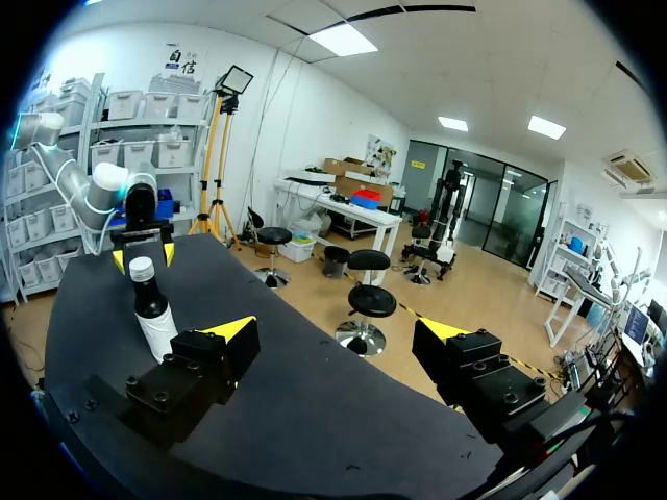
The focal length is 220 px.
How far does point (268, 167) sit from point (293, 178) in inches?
17.18

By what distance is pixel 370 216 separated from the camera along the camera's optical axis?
1.908m

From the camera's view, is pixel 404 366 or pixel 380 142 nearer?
pixel 404 366

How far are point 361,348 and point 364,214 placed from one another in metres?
1.130

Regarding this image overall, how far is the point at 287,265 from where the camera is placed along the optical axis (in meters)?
2.394

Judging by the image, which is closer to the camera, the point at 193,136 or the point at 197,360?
the point at 197,360

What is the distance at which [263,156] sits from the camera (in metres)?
2.501

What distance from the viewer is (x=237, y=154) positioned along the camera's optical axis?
221.5 cm

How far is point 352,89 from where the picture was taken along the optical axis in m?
3.125

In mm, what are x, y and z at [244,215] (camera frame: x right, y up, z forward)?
(-1205, 398, 2623)

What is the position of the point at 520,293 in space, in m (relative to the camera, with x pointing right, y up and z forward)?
(3.173, -0.822, 2.783)

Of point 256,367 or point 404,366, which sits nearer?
point 256,367

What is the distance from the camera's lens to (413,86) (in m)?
2.551

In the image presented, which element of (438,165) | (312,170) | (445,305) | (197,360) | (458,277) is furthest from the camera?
(438,165)

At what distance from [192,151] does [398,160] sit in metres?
4.762

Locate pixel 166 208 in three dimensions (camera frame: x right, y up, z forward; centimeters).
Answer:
(-145.8, 31.5, 142.3)

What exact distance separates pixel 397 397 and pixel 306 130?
10.618ft

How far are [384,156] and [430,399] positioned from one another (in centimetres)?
494.0

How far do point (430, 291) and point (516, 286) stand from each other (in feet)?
7.324

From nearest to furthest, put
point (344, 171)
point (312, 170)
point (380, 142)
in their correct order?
point (312, 170), point (344, 171), point (380, 142)

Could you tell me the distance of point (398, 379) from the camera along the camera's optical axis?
1.204 m

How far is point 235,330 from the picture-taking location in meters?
0.087

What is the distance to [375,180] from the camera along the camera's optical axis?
337.7 cm
